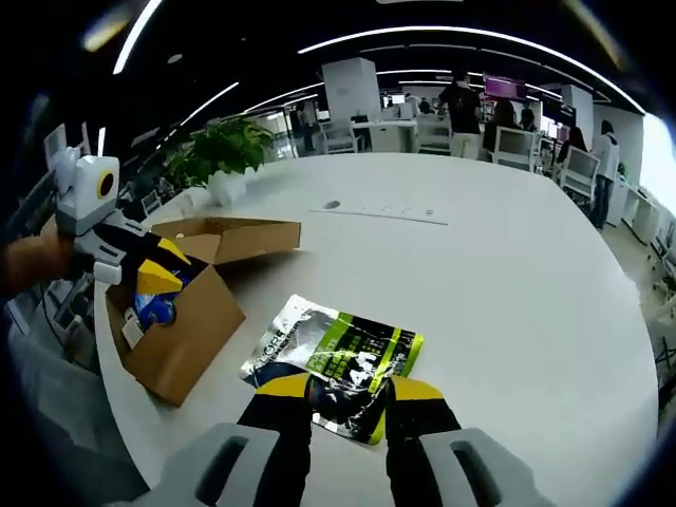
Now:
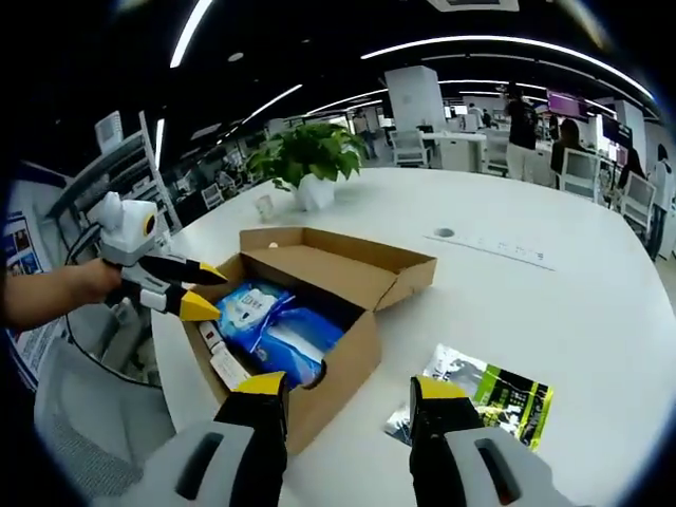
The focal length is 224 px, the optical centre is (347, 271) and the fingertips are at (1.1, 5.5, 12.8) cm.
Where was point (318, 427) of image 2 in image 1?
[193, 378]
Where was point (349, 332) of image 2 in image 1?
[193, 282]
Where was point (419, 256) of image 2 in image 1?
[278, 222]
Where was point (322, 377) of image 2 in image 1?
[175, 320]
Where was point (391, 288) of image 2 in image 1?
[221, 244]
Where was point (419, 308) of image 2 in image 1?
[286, 269]
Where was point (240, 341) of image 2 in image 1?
[144, 311]
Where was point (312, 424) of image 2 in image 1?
[179, 369]
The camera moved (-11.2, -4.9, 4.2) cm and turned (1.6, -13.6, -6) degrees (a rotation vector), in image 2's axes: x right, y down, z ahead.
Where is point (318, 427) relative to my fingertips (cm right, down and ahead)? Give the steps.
Match in image 1: (193, 378)
Lens distortion: too large to triangulate
Depth by eye ≈ 18.1 cm
Right of the camera ≈ -2.9 cm
Down from the camera ≈ 15.4 cm
From the fingertips = (right, down, depth) − fingertips = (-2.9, 15.4, 18.1) − (1.1, 5.5, 12.8) = (-4.0, 9.9, 5.3) cm
If I closed now, would that point be between the fingertips? no
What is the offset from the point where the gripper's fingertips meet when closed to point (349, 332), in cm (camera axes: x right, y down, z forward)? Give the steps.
Match in image 1: (193, 282)
Lens distortion: too large to triangulate
Depth by eye ≈ 17.8 cm
Right of the camera = (x − centre x) × depth ÷ focal length = (349 − 347) × 17.8 ÷ 224 = 0.2 cm
Down from the camera = (y − centre y) × depth ÷ focal length = (332 − 271) × 17.8 ÷ 224 = 4.8 cm
From the fingertips = (right, down, depth) − fingertips = (0.2, 4.8, 17.8) − (1.1, 5.5, 12.8) = (-0.9, -0.7, 5.0) cm
If I closed now, would that point be between the fingertips? no
